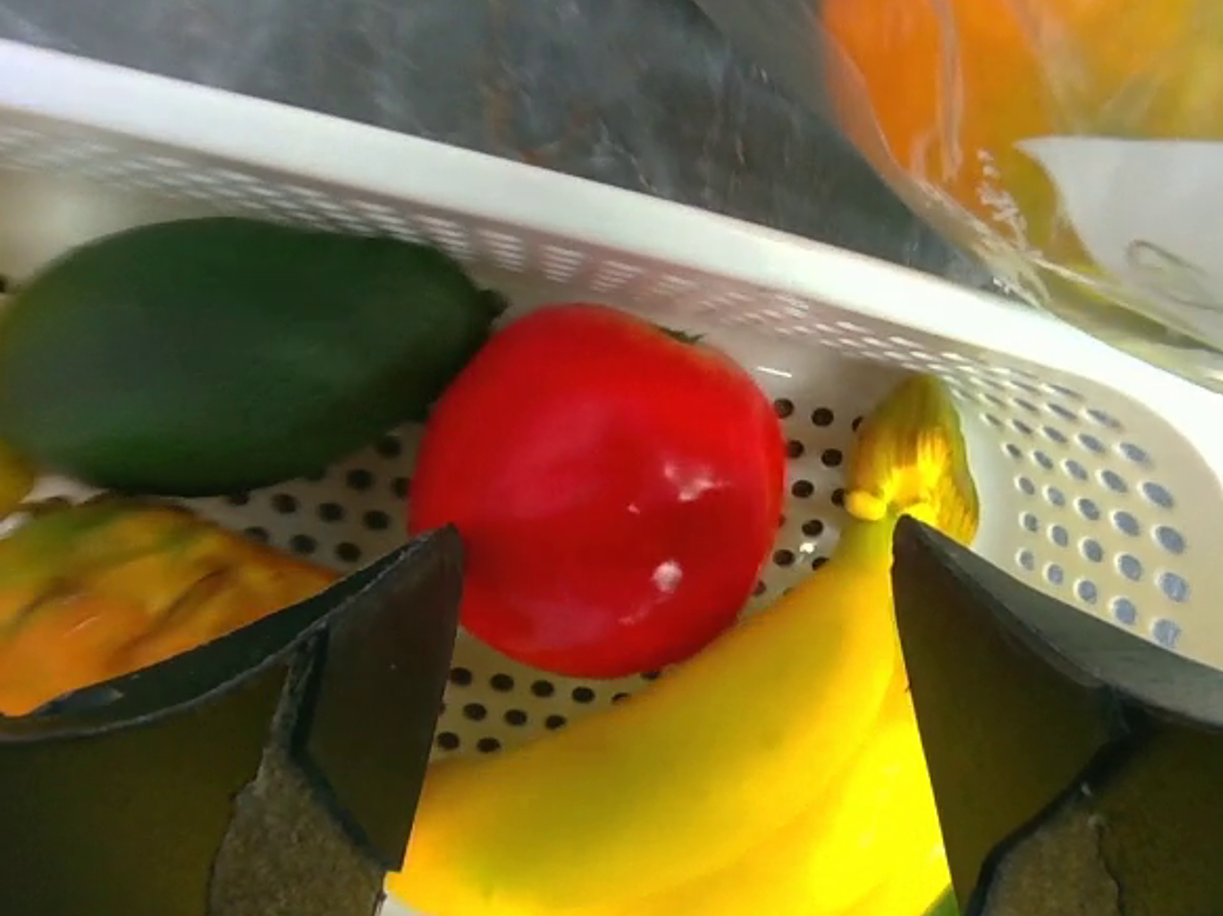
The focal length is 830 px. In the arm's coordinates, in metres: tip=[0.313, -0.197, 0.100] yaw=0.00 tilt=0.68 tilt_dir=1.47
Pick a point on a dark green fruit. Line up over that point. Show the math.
Dark green fruit: pixel (203, 356)
Where the gripper would land: (675, 538)
Gap right in the image: about -0.090 m
Gap up in the image: about 0.032 m
Image right, in the arm's axes = (cos(yaw), sin(yaw)) = (cos(0.00), sin(0.00)) = (1.000, 0.000)
Image up, in the arm's axes = (-sin(yaw), cos(yaw)) = (0.000, 1.000)
Move = gap right * image right + gap up * image up = -0.090 * (1.000, 0.000) + 0.032 * (0.000, 1.000) = (-0.090, 0.032) m
Target = tip + move = (0.313, -0.197) + (-0.090, 0.032) = (0.223, -0.165) m
Distance to move = sqrt((-0.090)^2 + 0.032^2) = 0.096 m
Lined up before moving (within 0.02 m)? 0.096 >= 0.02, so no
